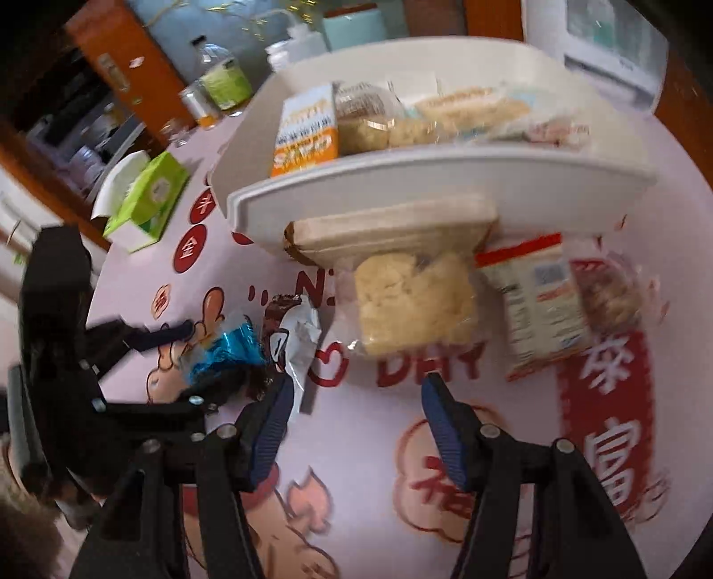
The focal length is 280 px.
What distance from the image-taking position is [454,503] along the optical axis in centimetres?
12.3

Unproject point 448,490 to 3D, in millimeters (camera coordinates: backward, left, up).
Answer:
(-128, -54, -109)

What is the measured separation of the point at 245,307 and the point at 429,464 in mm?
178

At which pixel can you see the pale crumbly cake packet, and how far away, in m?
[412, 305], 0.145 m

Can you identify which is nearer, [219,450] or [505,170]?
[219,450]

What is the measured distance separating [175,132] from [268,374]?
1.925 ft

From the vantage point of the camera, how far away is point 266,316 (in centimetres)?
17.8

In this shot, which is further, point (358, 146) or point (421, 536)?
point (358, 146)

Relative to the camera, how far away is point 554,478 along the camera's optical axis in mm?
52

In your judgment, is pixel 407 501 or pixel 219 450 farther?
pixel 407 501

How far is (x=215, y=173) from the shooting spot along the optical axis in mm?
151

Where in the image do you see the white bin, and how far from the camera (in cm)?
(446, 187), 12.7 cm

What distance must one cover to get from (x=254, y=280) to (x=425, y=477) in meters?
0.195

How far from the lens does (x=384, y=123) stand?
0.174 meters

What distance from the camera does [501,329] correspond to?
0.155 metres

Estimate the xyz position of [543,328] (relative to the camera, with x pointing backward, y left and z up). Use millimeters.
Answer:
(-131, -108, -12)

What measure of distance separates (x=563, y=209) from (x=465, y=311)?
0.099 metres

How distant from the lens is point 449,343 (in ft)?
0.455

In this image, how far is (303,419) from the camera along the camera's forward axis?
166 millimetres
